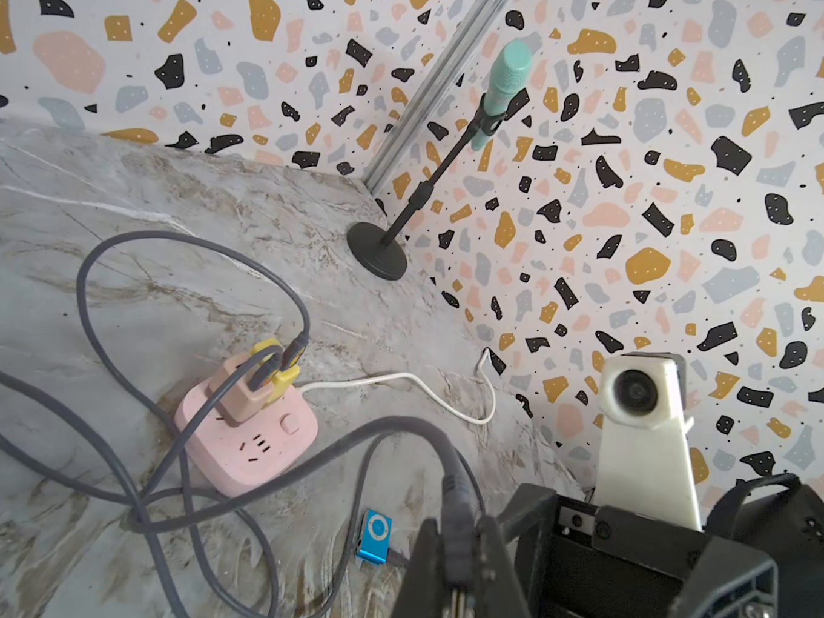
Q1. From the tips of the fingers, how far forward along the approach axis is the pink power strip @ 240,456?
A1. 18.2 centimeters

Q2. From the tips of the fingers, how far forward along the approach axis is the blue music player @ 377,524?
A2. 20.2 centimeters

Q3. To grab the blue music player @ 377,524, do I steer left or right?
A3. Left

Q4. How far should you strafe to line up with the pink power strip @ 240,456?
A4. 17.2 centimeters left

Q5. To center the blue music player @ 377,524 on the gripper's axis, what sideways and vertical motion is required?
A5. 7.3 centimeters left, then 26.5 centimeters down

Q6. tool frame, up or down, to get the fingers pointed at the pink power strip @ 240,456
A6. Down

